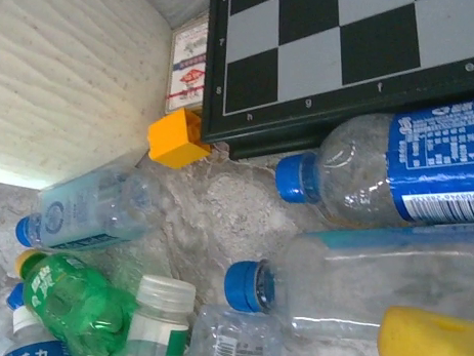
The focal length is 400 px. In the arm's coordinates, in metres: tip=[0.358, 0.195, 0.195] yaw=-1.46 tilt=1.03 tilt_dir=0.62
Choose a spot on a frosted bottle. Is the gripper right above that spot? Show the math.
Frosted bottle: at (331, 284)
Going straight down, the gripper lands at: (355, 336)
Error right in the picture ≈ -0.006 m
Error up in the picture ≈ 0.023 m
Picture right, in the arm's axes = (cos(yaw), sin(yaw)) = (cos(-1.46), sin(-1.46)) = (0.111, -0.994)
Picture up, in the arm's axes = (-sin(yaw), cos(yaw)) = (0.994, 0.111)
Move = error right × picture right + error up × picture up = -0.006 × (0.111, -0.994) + 0.023 × (0.994, 0.111) = (0.022, 0.009) m
Target = tip + move = (0.358, 0.195) + (0.022, 0.009) = (0.380, 0.204) m
Distance to move = √(0.022² + 0.009²) = 0.024 m
Lined up (within 0.02 m)? 0.024 ≥ 0.02, so no
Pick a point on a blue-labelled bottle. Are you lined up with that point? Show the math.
Blue-labelled bottle: at (426, 166)
Going straight down, the gripper lands at: (355, 336)
Error right in the picture ≈ 0.046 m
Error up in the picture ≈ 0.067 m
Picture right, in the arm's axes = (cos(yaw), sin(yaw)) = (cos(-1.46), sin(-1.46)) = (0.111, -0.994)
Picture up, in the arm's axes = (-sin(yaw), cos(yaw)) = (0.994, 0.111)
Move = error right × picture right + error up × picture up = 0.046 × (0.111, -0.994) + 0.067 × (0.994, 0.111) = (0.072, -0.038) m
Target = tip + move = (0.358, 0.195) + (0.072, -0.038) = (0.430, 0.157) m
Distance to move = √(0.072² + (-0.038)²) = 0.081 m
Lined up (within 0.02 m)? 0.081 ≥ 0.02, so no
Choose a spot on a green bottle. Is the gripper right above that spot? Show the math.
Green bottle: at (87, 313)
Going straight down, the gripper lands at: (355, 336)
Error right in the picture ≈ -0.186 m
Error up in the picture ≈ 0.022 m
Picture right, in the arm's axes = (cos(yaw), sin(yaw)) = (cos(-1.46), sin(-1.46)) = (0.111, -0.994)
Picture up, in the arm's axes = (-sin(yaw), cos(yaw)) = (0.994, 0.111)
Move = error right × picture right + error up × picture up = -0.186 × (0.111, -0.994) + 0.022 × (0.994, 0.111) = (0.001, 0.187) m
Target = tip + move = (0.358, 0.195) + (0.001, 0.187) = (0.359, 0.382) m
Distance to move = √(0.001² + 0.187²) = 0.187 m
Lined up (within 0.02 m)? 0.187 ≥ 0.02, so no
